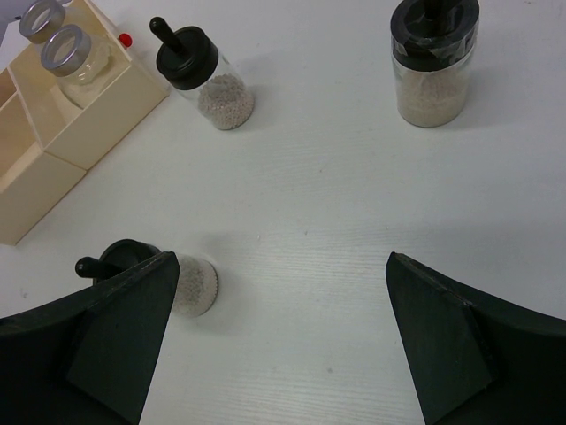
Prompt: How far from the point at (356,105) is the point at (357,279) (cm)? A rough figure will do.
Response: 19 cm

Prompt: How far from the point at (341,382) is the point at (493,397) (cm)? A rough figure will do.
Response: 26 cm

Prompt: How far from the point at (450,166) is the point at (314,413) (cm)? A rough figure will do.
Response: 25 cm

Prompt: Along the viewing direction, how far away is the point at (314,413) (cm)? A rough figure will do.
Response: 30 cm

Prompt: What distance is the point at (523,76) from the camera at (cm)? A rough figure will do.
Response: 32 cm

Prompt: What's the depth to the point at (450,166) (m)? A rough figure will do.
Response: 0.32 m

